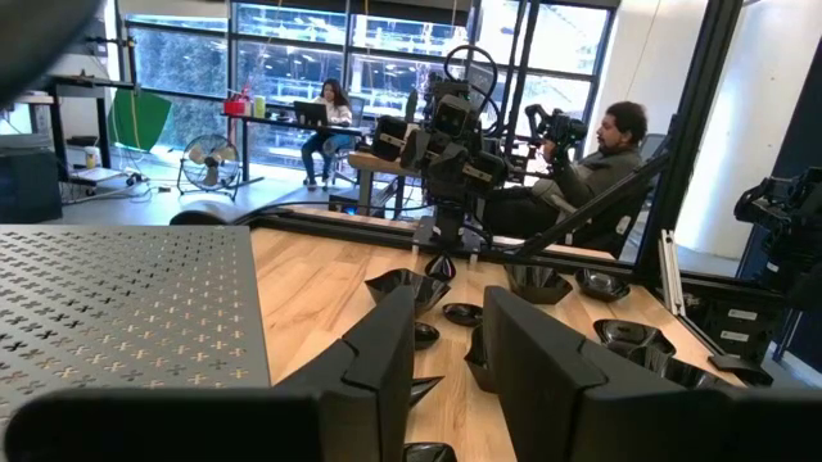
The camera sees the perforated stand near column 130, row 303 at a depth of 0.22 meters.
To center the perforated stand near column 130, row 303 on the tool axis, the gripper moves 0.16 meters to the left and 0.05 meters down.
